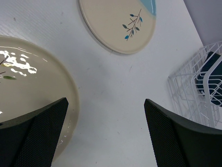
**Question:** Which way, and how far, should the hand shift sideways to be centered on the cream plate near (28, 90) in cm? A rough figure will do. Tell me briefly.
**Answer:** 12cm left, approximately.

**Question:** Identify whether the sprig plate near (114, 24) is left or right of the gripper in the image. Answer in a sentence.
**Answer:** I'm going with right.

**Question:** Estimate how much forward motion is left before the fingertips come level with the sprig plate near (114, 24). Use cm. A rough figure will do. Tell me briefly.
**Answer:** 19cm from the fingertips.

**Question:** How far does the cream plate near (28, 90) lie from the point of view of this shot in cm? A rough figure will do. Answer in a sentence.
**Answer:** It's 20cm away.

